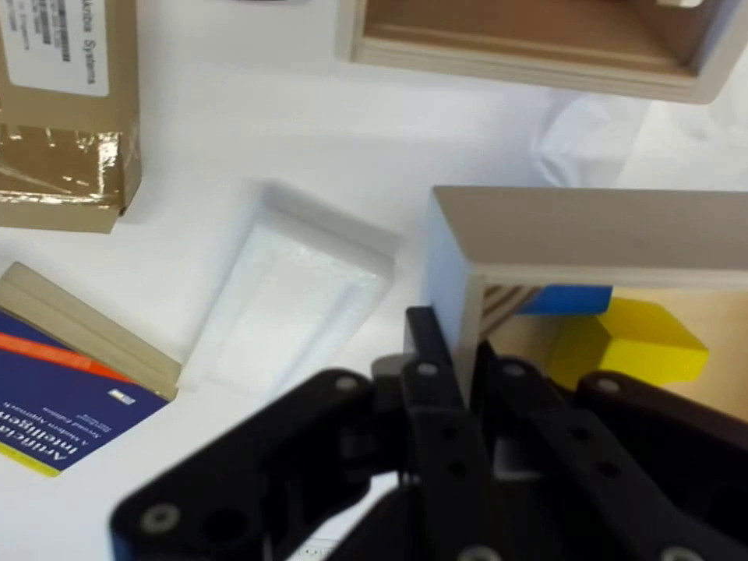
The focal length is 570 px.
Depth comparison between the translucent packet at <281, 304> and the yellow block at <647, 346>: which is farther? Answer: the translucent packet
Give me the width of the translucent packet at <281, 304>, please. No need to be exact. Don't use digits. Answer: twelve centimetres
